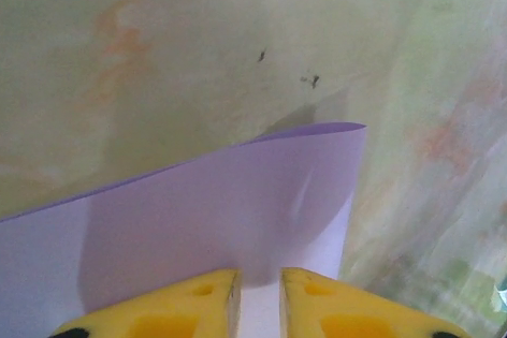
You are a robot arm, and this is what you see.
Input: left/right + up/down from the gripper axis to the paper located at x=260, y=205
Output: 1mm to the right, then 16mm up
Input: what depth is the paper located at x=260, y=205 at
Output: 88mm
